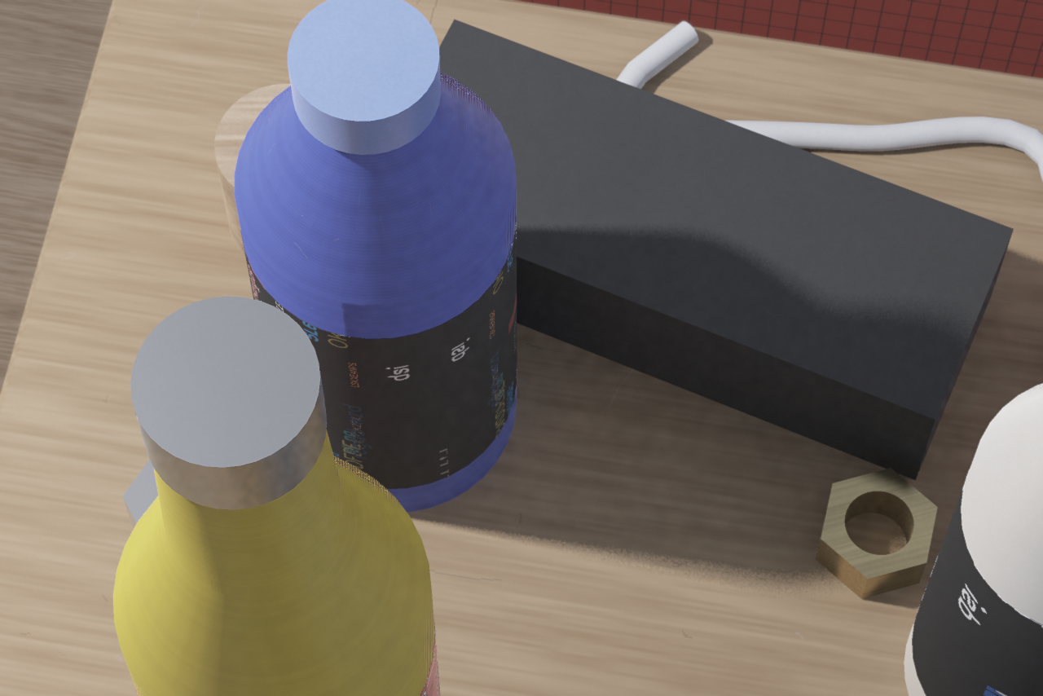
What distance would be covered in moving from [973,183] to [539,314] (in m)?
0.12

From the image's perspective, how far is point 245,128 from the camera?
682 mm

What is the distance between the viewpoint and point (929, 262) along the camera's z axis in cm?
66.7

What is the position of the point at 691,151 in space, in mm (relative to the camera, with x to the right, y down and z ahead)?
(42, -48, 681)

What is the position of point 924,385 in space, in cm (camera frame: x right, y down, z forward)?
(9.5, 0.9, 65.2)

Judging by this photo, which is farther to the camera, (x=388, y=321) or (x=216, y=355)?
(x=388, y=321)

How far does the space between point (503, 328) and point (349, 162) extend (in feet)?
0.27

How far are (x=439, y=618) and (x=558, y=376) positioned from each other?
7.1 cm

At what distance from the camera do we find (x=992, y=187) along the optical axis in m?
0.72

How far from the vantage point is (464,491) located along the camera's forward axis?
679mm

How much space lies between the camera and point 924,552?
65.8 centimetres

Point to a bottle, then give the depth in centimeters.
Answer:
[262,527], 45.5 centimeters

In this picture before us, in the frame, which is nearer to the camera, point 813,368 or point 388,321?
point 388,321

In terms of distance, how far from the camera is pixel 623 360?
0.69m

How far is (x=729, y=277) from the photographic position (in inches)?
26.19

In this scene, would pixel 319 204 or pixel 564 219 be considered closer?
pixel 319 204

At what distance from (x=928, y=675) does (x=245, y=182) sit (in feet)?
0.64

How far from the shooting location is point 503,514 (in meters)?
0.68
